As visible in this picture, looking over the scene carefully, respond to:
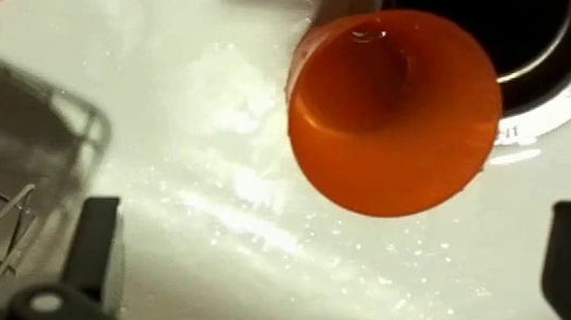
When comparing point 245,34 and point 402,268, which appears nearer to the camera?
point 245,34

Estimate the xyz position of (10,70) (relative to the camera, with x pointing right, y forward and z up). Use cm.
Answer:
(-14.0, 38.6, 4.6)

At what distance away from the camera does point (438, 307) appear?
399 millimetres

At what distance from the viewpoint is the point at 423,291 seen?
1.304ft

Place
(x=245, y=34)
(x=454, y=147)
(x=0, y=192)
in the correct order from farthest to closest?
(x=0, y=192) → (x=245, y=34) → (x=454, y=147)

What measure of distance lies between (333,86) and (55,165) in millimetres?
149

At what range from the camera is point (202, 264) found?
0.399 metres

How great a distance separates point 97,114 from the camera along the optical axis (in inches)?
15.34

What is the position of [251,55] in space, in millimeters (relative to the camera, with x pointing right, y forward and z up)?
(-17, 370, 49)

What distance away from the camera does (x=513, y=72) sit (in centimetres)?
35.6

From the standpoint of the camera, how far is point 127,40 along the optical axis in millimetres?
375

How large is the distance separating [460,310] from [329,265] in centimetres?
6.5

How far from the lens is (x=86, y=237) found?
135mm

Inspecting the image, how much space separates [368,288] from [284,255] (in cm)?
4.4

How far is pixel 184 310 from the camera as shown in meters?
0.379

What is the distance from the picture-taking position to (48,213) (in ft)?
1.302

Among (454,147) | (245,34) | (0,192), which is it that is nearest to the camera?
(454,147)

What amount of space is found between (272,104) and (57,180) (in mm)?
120

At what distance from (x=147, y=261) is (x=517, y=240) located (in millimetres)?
175

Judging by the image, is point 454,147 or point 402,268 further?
point 402,268

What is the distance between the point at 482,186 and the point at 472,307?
0.063 metres

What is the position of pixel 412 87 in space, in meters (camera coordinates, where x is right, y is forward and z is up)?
(0.054, 0.354, 0.032)
